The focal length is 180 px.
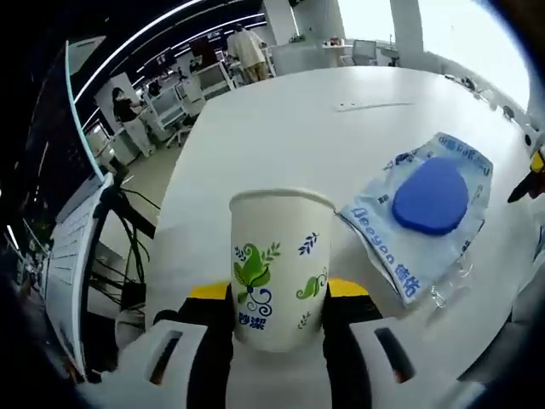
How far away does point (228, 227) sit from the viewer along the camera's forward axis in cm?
25.6

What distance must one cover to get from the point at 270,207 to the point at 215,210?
0.224 m

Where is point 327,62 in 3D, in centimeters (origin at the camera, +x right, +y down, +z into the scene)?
(92.6, -265.6, 255.5)

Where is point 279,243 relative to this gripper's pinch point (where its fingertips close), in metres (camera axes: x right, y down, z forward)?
(0.003, -0.032, -0.044)

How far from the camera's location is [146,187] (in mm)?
1930

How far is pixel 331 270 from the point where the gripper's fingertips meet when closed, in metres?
0.091

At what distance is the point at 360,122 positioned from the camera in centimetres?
35.1

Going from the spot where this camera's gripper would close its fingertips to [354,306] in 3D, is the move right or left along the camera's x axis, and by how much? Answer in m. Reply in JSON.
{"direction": "right", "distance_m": 0.040}

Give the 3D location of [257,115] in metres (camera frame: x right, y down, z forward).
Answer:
(-0.061, -0.256, 0.482)

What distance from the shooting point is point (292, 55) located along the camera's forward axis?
4.263 ft

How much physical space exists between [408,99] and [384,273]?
60.7 cm

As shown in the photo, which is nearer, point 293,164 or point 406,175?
point 406,175

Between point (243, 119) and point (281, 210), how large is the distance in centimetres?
48.8

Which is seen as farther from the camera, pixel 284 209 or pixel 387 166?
pixel 387 166

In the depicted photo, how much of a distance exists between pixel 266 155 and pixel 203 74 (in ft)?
7.786

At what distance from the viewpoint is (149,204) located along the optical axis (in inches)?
66.36

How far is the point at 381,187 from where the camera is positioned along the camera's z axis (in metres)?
0.160

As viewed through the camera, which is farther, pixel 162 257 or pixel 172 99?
pixel 172 99

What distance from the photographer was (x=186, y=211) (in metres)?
0.301

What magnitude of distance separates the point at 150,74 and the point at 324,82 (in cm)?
331.9

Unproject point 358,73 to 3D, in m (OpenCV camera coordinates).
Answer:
(0.389, -0.624, 0.640)

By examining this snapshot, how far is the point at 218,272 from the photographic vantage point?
21.4 centimetres

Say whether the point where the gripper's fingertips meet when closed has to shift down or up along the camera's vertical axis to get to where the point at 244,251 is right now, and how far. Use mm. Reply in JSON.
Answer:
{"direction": "up", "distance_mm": 27}

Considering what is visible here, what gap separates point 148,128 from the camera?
2488mm

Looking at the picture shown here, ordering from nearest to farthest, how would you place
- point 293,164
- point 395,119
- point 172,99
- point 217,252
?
1. point 217,252
2. point 293,164
3. point 395,119
4. point 172,99

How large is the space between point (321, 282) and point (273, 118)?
44.5 centimetres

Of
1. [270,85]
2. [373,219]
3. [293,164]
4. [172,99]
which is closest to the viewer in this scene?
[373,219]
